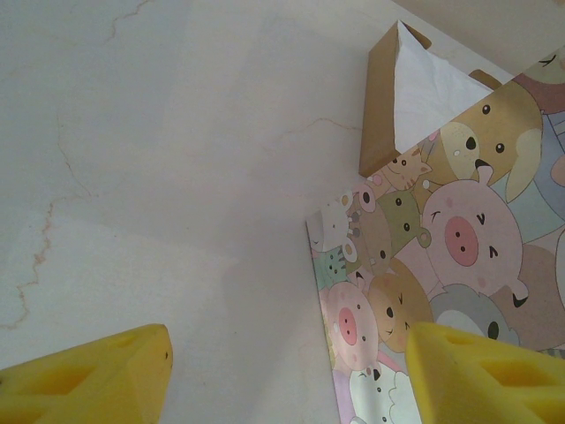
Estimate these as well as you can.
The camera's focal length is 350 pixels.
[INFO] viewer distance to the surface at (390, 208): 0.236 meters
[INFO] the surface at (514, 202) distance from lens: 0.160 meters
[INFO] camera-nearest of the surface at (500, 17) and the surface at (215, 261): the surface at (215, 261)
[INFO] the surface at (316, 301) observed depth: 0.312 meters
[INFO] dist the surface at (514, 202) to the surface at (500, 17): 0.586 meters
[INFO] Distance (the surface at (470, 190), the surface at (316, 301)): 0.174 meters
